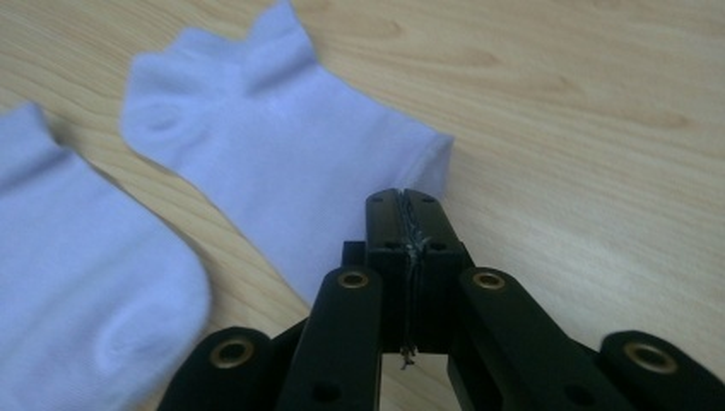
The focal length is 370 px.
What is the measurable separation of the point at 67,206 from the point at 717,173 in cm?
27.3

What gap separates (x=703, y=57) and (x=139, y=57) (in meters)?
0.267

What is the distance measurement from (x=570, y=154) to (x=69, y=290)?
0.698ft

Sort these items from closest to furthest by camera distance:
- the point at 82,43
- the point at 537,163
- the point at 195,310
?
1. the point at 195,310
2. the point at 537,163
3. the point at 82,43

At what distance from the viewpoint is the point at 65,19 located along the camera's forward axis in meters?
0.206

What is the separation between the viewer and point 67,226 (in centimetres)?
15.7

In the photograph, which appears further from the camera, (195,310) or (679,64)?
(679,64)

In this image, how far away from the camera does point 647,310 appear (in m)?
0.134

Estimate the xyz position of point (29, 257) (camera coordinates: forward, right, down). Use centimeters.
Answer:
(15.4, -13.8, 2.2)

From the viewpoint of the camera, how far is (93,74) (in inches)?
7.51

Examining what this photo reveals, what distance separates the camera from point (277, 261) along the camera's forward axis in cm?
14.9

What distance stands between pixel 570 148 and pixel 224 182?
150mm

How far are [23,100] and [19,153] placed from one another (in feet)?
0.160

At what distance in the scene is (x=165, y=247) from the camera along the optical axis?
14.9cm

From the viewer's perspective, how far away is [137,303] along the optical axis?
14.2 cm

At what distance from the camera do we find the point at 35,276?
0.151 meters

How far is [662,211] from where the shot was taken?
146 millimetres

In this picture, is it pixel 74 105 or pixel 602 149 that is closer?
pixel 602 149

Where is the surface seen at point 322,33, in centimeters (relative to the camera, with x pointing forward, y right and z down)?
(19.0, -2.0, -8.8)

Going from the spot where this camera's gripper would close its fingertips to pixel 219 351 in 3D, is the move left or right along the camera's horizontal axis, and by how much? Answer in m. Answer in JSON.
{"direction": "left", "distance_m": 0.031}

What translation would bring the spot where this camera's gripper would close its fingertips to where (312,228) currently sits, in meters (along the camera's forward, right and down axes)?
(0.036, -0.029, 0.003)

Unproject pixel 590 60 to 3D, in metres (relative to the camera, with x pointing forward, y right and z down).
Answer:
(0.174, 0.108, -0.068)

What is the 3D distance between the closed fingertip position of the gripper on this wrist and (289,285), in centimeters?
5.4

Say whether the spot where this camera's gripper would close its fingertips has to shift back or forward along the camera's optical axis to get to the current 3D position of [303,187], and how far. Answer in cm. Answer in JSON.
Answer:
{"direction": "forward", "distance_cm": 4.7}

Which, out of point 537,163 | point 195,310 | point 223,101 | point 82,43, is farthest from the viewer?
point 82,43

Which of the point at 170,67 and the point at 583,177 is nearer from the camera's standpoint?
the point at 583,177

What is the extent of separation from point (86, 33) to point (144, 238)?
0.437 feet
